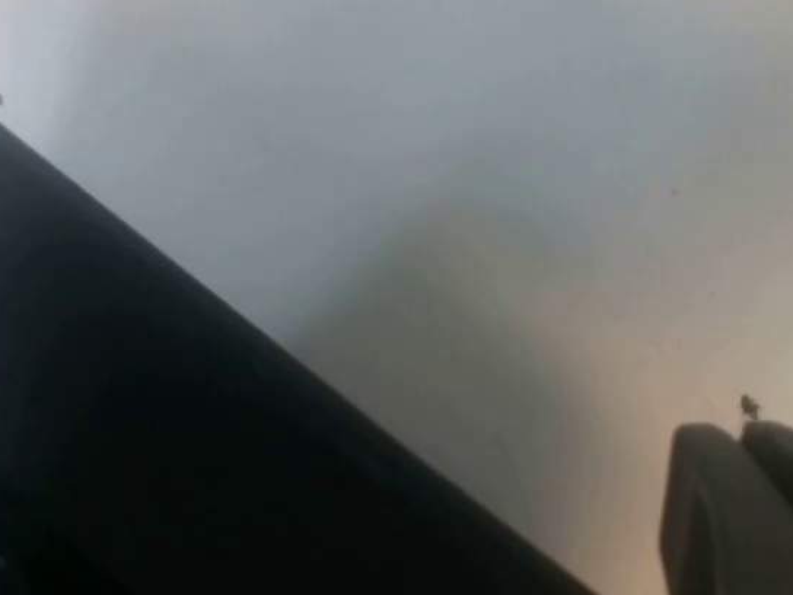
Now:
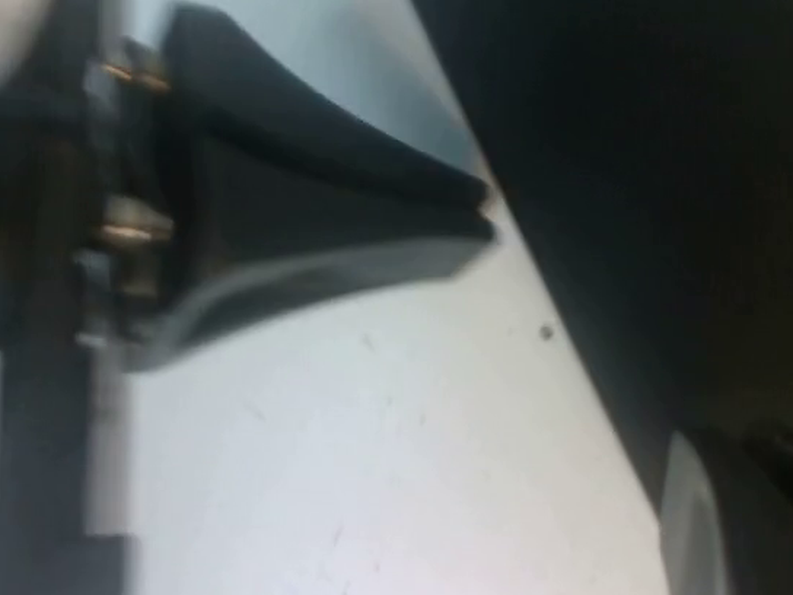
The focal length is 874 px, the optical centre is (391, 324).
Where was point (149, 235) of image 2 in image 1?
out of view
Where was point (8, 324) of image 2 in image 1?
out of view
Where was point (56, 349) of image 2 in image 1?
out of view
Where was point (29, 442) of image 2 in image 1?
out of view
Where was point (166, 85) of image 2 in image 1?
out of view
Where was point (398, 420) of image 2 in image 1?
out of view
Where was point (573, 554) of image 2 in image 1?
out of view
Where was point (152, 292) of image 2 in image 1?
out of view
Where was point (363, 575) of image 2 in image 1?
out of view
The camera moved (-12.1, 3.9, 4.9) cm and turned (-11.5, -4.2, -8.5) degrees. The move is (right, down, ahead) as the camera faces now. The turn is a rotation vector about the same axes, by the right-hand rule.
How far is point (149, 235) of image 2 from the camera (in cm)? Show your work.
Same point in image 1: out of view, so can't triangulate
Depth ≈ 13.7 cm
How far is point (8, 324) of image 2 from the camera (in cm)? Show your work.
Same point in image 1: out of view, so can't triangulate
Depth ≈ 12.4 cm
